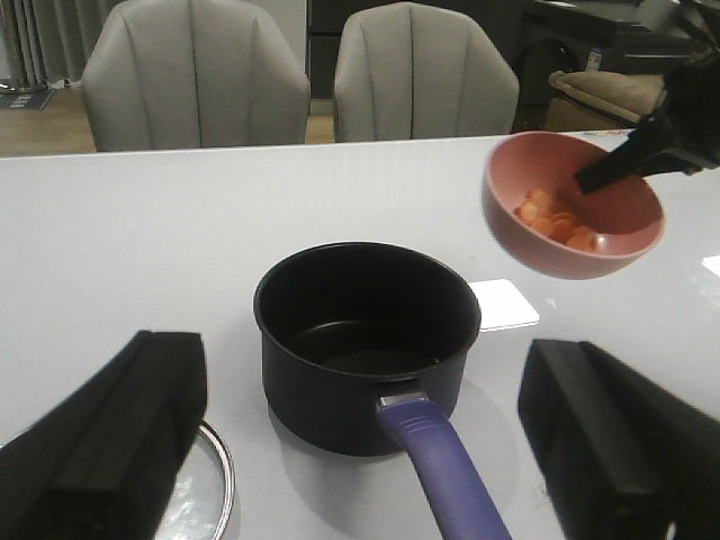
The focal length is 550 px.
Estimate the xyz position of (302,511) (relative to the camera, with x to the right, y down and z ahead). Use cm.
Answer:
(-3.8, 17.3, 36.1)

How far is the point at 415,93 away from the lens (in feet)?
4.61

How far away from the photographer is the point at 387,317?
1.665 ft

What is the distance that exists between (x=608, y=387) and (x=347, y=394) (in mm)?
280

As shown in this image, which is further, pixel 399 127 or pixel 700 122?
pixel 399 127

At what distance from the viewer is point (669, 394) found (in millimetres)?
81

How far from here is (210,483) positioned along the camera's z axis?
0.37 m

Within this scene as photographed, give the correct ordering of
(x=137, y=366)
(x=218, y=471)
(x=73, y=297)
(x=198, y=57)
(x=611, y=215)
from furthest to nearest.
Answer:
(x=198, y=57) > (x=73, y=297) > (x=611, y=215) > (x=218, y=471) > (x=137, y=366)

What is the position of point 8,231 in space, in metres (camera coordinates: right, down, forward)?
(-0.402, -0.016, 0.634)

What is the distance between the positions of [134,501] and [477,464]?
37.2 centimetres

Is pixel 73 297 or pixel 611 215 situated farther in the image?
pixel 73 297

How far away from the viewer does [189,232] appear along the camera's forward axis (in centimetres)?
65.8

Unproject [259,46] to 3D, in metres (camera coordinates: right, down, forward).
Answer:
(-0.231, -0.451, 1.260)

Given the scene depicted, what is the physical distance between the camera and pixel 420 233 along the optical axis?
69.5cm

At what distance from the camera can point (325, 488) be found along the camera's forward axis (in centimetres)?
37.6

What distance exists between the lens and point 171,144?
1.30m

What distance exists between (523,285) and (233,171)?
17.83 inches

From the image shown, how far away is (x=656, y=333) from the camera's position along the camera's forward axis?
1.779 feet

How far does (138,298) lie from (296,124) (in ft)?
2.65

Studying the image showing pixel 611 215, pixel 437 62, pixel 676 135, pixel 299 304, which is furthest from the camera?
pixel 437 62

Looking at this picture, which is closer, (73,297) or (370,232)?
(73,297)

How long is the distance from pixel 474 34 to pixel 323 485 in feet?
4.09

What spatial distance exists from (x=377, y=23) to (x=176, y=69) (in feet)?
1.59
